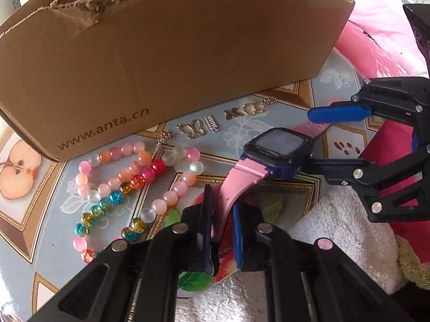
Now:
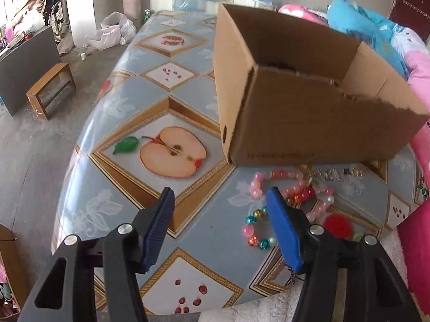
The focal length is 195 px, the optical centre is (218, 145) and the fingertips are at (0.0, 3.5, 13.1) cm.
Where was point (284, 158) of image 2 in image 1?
[109, 130]
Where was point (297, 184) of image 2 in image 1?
[134, 161]
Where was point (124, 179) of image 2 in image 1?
out of view
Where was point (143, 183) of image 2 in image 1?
[3, 213]
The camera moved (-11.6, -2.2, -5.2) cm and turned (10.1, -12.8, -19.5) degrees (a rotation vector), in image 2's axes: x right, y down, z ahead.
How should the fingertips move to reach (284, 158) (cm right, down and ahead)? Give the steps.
Match in image 1: (109, 130)
Lens distortion: too large to triangulate
Depth by eye ≈ 19.6 cm
Right of the camera ≈ 6.9 cm
Down from the camera ≈ 1.4 cm
From the fingertips = (right, down, depth) - fingertips = (6.9, 1.4, 19.6) - (0.0, 3.5, 13.1) = (6.9, -2.1, 6.5) cm
Between the fingers? no
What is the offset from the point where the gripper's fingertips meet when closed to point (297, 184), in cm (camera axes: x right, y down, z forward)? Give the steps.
Match in image 1: (134, 161)
Lens distortion: too large to triangulate
Depth by eye ≈ 18.8 cm
Right of the camera ≈ 8.3 cm
Down from the camera ≈ 4.1 cm
From the fingertips = (right, down, depth) - fingertips = (8.3, 4.1, 18.8) - (0.0, 3.5, 13.1) = (8.3, 0.6, 5.7) cm
Between the fingers? no
